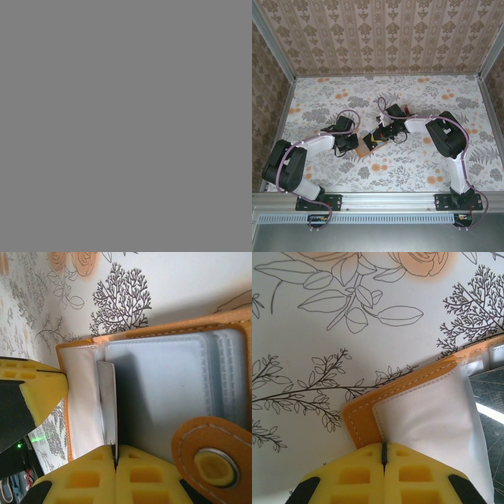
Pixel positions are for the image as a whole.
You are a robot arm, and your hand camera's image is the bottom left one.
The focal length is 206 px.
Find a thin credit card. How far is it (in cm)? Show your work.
Position in the image: (109, 403)
Edges: (105, 361), (115, 466)
Size in pixels = √((115 - 105)² + (466 - 361)²) = 105 px
Actual size ≈ 4.6 cm
Depth = focal length × actual size / size in pixels = 206 × 4.6 / 105 = 9.0 cm
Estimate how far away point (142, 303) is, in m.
0.088
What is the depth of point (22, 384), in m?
0.131
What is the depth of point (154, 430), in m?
0.080
